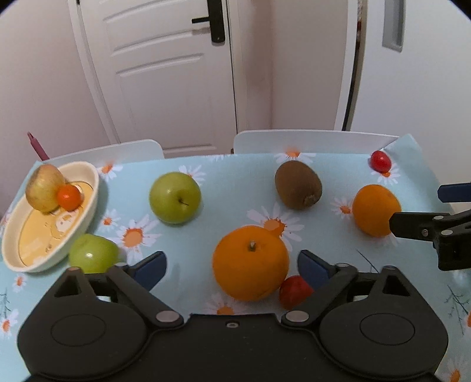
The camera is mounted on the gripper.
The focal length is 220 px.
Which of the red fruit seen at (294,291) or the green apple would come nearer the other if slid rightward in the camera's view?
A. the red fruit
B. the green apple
B
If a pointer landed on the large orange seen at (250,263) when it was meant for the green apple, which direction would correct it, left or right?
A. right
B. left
B
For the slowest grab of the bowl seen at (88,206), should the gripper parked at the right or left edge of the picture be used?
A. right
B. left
A
